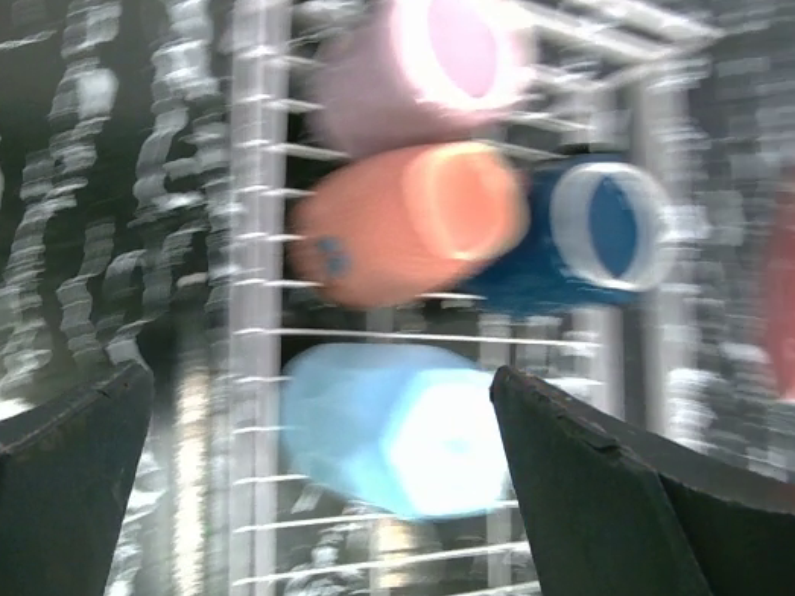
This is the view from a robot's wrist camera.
Which direction, right or left as seen by the camera, moves the dark blue cup at (595, 248) horizontally farther from the terracotta cup at (402, 222)?
Answer: right
If a person looks straight into the lens, is the dark blue cup at (595, 248) on their right side relative to the terracotta cup at (402, 222)?
Answer: no
